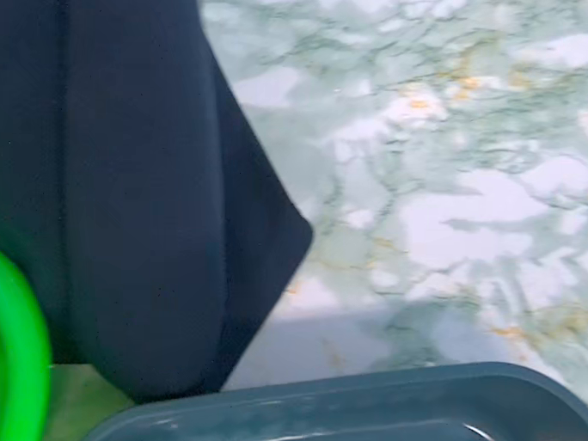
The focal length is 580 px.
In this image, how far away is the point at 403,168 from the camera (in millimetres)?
384

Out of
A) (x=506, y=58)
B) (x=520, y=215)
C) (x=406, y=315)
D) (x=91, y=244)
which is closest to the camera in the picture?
(x=91, y=244)

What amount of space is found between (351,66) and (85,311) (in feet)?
0.865

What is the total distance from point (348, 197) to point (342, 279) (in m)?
0.050

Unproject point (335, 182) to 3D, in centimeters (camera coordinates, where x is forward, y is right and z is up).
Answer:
(37.1, 2.3, 2.2)

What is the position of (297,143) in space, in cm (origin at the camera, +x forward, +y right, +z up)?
(37.7, 0.0, 4.7)

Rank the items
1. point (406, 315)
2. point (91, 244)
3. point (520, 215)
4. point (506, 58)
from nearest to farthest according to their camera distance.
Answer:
point (91, 244) → point (406, 315) → point (520, 215) → point (506, 58)

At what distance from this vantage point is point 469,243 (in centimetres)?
37.3

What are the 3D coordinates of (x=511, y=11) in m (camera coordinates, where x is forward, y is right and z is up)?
(0.445, 0.148, 0.139)

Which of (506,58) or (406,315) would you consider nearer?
(406,315)

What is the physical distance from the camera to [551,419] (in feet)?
0.974

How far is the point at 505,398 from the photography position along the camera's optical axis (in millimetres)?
304

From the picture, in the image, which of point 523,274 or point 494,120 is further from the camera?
point 494,120

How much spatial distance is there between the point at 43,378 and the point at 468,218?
0.269m

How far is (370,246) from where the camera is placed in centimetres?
36.0

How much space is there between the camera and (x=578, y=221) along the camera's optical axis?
39.2 centimetres

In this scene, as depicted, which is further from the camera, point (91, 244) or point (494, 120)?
point (494, 120)

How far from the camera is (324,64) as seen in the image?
40.2cm

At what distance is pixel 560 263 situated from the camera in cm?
37.9

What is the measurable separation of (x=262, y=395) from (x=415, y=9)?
0.291 m

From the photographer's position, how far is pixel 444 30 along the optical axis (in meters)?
0.429

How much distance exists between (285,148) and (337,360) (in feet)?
0.416

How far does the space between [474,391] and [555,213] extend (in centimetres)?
14.0
